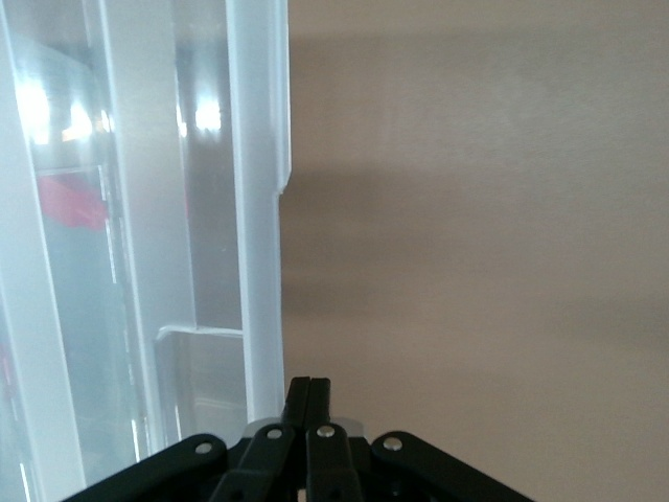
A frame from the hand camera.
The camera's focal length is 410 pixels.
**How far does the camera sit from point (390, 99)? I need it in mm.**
286 mm

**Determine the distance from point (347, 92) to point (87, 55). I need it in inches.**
6.4 in

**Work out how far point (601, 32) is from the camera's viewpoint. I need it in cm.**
25.5 cm

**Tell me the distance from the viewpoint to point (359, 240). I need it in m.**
0.313 m

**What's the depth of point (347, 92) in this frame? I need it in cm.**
28.9 cm

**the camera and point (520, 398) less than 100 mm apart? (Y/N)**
N

